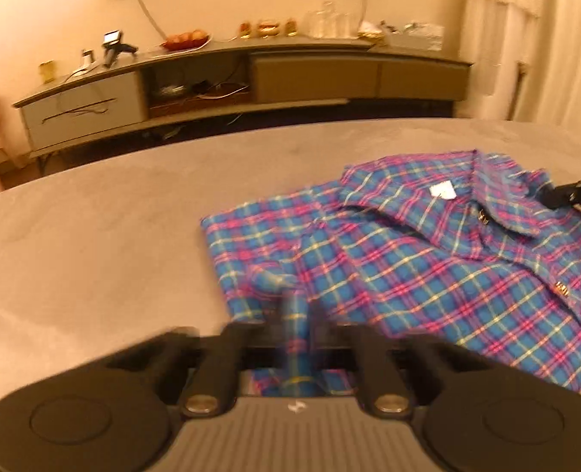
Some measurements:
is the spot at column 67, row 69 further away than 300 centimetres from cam no
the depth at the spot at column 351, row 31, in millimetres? It's roughly 1469 millimetres from the lens.
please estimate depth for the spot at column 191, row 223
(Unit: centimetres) Maybe 26.7 centimetres.
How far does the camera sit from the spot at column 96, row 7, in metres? The spot at column 96, row 7 sits about 1.070 metres away.
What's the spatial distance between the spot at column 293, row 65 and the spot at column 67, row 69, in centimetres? Best guess: 123.0 centimetres.
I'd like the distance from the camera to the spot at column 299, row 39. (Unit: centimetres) 134.6 centimetres, roughly.
